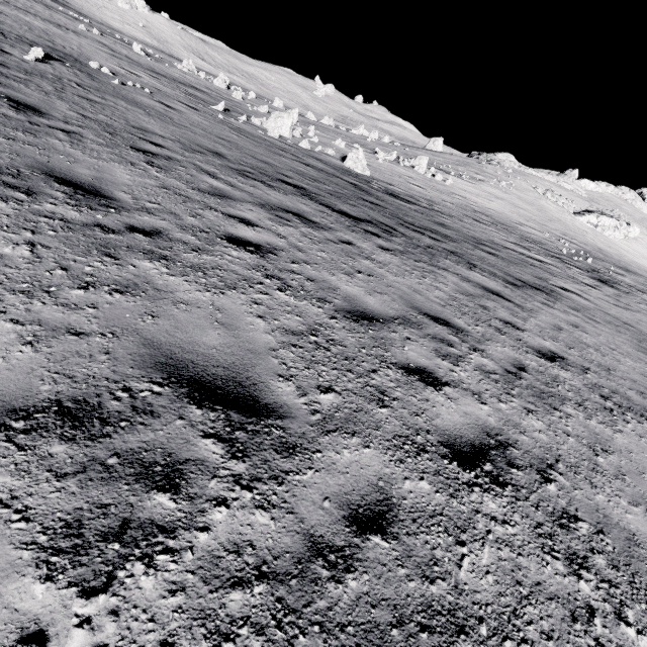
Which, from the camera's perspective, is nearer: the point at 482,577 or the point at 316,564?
the point at 316,564

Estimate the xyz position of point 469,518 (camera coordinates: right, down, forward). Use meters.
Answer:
(1.11, 1.47, 2.45)

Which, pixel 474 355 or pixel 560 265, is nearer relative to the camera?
pixel 474 355

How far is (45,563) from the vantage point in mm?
1419

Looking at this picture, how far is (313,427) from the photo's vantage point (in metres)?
2.60

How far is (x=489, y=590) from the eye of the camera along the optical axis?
6.74 feet

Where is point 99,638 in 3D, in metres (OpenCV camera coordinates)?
(-0.90, 1.27, 1.30)

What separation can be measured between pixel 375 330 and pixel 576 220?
186ft

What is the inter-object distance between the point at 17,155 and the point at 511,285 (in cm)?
1169

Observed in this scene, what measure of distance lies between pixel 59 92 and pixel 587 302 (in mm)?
18841

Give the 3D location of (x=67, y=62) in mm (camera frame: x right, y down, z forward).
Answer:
(-9871, -10066, 12461)

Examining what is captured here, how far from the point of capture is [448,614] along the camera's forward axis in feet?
6.09

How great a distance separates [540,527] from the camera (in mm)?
2635

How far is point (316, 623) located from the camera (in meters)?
1.60

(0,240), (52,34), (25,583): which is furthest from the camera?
(52,34)

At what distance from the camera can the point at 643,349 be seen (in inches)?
393

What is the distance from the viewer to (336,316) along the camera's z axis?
4211 millimetres

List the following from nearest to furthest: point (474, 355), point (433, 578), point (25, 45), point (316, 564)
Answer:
point (316, 564) → point (433, 578) → point (474, 355) → point (25, 45)

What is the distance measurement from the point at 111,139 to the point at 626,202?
10111 centimetres

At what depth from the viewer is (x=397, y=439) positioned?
284 cm

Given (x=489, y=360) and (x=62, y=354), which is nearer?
(x=62, y=354)

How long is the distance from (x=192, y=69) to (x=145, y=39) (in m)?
35.3

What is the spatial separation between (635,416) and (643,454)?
1315 mm
